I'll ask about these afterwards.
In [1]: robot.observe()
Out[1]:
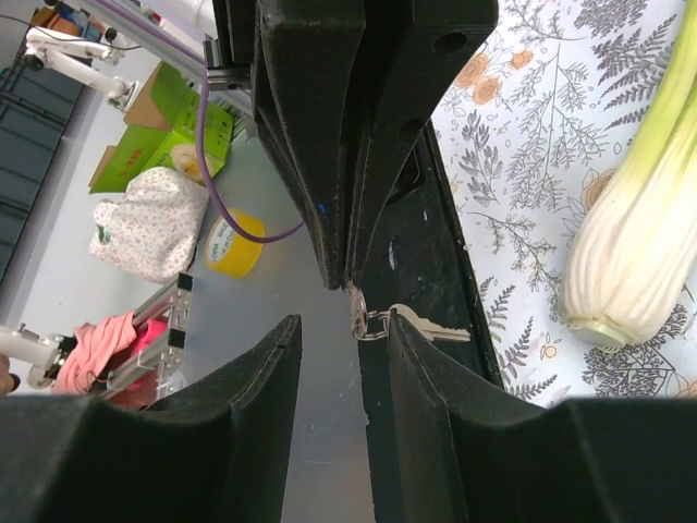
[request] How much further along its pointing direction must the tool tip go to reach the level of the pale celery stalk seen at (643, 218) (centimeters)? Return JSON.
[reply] {"estimate_cm": 9.1}
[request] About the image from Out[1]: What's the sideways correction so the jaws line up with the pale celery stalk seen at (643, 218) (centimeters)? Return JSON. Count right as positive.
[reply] {"right_cm": 16.4}
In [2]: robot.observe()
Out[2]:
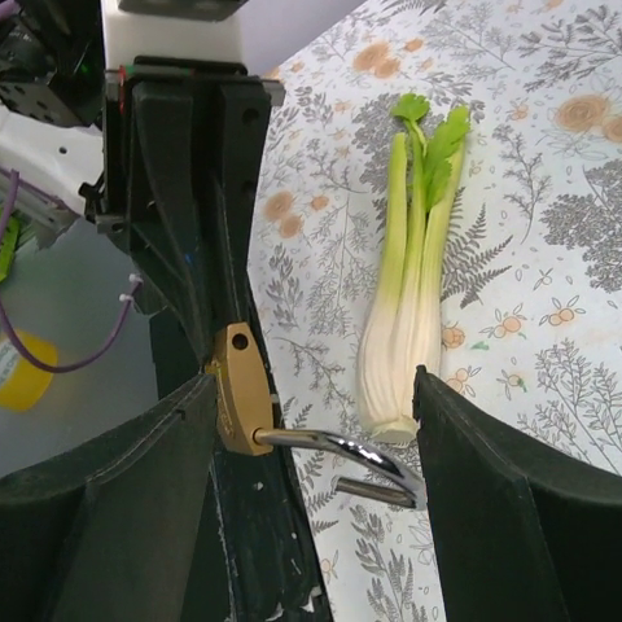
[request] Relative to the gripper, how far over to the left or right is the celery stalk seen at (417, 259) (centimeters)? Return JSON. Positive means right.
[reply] {"right_cm": 7.6}
